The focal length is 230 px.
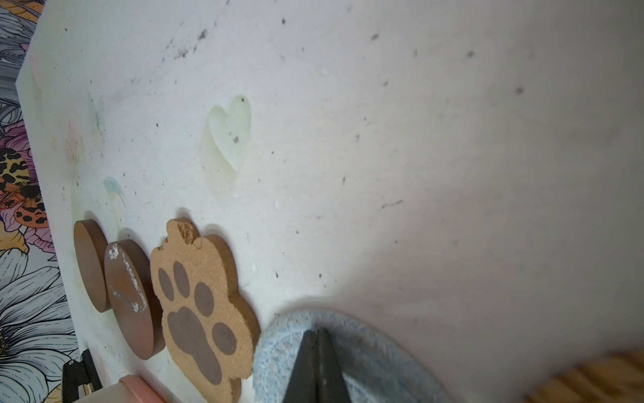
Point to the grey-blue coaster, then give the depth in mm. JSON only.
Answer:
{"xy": [365, 362], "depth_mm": 91}

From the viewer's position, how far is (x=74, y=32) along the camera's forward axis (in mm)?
219

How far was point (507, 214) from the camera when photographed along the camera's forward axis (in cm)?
6.1

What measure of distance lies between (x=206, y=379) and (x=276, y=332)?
98 millimetres

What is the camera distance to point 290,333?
110mm

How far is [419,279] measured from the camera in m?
0.077

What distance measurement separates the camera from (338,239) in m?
0.091

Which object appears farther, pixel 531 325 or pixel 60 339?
pixel 60 339

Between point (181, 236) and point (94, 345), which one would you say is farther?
point (94, 345)

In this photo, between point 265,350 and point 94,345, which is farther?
point 94,345

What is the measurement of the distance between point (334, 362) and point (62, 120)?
0.426 meters

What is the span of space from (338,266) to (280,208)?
0.119ft

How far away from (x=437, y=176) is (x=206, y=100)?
0.397 feet

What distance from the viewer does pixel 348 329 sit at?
9.3 centimetres

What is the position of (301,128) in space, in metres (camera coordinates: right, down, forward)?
(-0.006, -0.031, 0.093)

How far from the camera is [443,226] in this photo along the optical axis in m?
0.070

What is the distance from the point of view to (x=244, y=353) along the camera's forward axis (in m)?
0.131

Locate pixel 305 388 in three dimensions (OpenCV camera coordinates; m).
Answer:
(-0.003, 0.047, 0.064)
